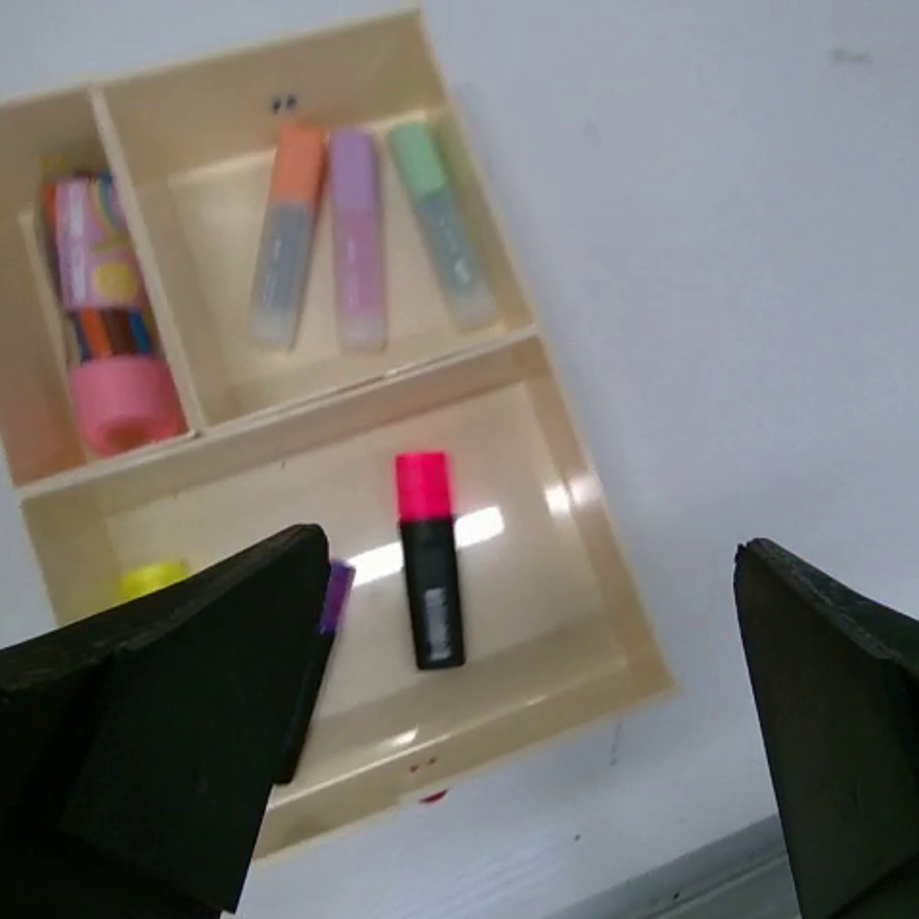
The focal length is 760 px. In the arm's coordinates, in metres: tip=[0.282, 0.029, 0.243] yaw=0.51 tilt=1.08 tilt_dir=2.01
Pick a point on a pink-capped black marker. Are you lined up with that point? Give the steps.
Pink-capped black marker: at (424, 483)
Where the gripper would land if lowered straight down: (492, 589)
Error right in the picture ≈ -0.034 m
Error up in the picture ≈ 0.049 m
Picture right, in the arm's axes = (cos(yaw), sin(yaw)) = (cos(0.51), sin(0.51)) = (0.873, 0.488)
Picture up, in the arm's axes = (-sin(yaw), cos(yaw)) = (-0.488, 0.873)
Move = error right × picture right + error up × picture up = -0.034 × (0.873, 0.488) + 0.049 × (-0.488, 0.873) = (-0.054, 0.026) m
Target = tip + move = (0.282, 0.029) + (-0.054, 0.026) = (0.228, 0.055) m
Length of the move = √((-0.054)² + 0.026²) = 0.060 m
Lined up (within 0.02 m)? 0.060 ≥ 0.02, so no
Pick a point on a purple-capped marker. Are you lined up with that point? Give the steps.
Purple-capped marker: at (351, 148)
Where the gripper would land if lowered straight down: (492, 589)
Error right in the picture ≈ -0.079 m
Error up in the picture ≈ 0.224 m
Picture right, in the arm's axes = (cos(yaw), sin(yaw)) = (cos(0.51), sin(0.51)) = (0.873, 0.488)
Picture up, in the arm's axes = (-sin(yaw), cos(yaw)) = (-0.488, 0.873)
Move = error right × picture right + error up × picture up = -0.079 × (0.873, 0.488) + 0.224 × (-0.488, 0.873) = (-0.178, 0.157) m
Target = tip + move = (0.282, 0.029) + (-0.178, 0.157) = (0.104, 0.186) m
Length of the move = √((-0.178)² + 0.157²) = 0.237 m
Lined up (within 0.02 m)? 0.237 ≥ 0.02, so no
